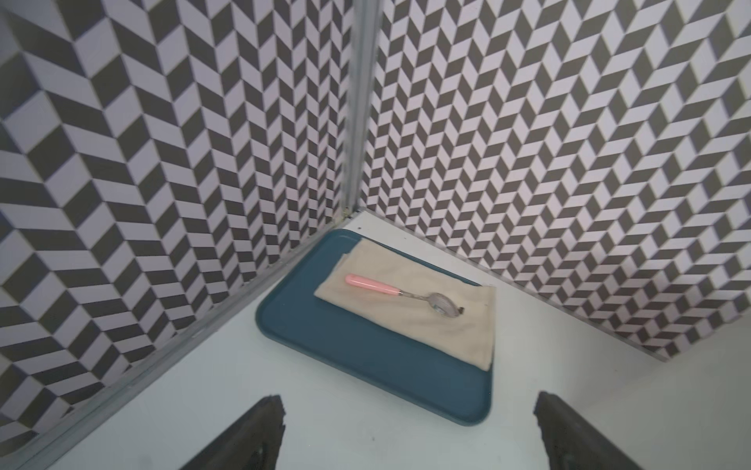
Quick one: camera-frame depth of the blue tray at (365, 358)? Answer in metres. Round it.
Approximately 0.34 metres.
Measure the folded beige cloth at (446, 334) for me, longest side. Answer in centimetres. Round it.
About 28 centimetres.
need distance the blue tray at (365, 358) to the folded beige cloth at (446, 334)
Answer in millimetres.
That's roughly 120 millimetres.
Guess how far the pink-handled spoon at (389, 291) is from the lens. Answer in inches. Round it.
Looks like 17 inches.
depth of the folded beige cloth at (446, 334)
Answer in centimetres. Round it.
Maybe 38 centimetres.
